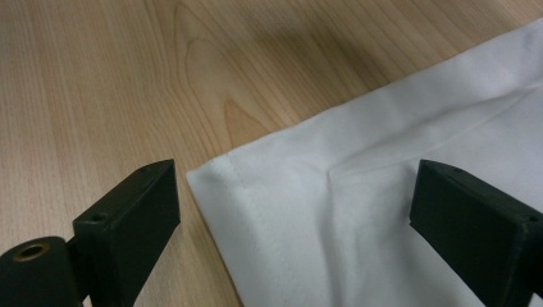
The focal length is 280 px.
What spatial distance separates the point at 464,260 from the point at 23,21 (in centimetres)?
21.9

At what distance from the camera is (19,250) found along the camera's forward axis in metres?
0.054

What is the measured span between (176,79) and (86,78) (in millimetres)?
44

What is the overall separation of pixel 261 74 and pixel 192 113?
38 mm

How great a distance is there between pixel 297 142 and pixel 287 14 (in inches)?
3.03

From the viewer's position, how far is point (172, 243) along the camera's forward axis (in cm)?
10.6

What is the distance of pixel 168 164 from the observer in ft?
0.276

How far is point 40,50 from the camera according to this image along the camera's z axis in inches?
5.51

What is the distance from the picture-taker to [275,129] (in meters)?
0.125

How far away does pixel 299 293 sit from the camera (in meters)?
0.100

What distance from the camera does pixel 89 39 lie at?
143 millimetres

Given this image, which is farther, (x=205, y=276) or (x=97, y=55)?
(x=97, y=55)

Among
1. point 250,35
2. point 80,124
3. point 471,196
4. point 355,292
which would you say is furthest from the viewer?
point 250,35

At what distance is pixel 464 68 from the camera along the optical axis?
0.140 m

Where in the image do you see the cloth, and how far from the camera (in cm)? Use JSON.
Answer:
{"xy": [386, 186], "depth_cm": 11.6}

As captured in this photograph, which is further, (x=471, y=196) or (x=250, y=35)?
(x=250, y=35)

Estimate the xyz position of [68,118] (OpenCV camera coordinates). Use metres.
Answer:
(-0.092, -0.016, 0.126)

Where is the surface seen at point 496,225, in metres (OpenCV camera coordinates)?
(0.050, 0.016, 0.061)
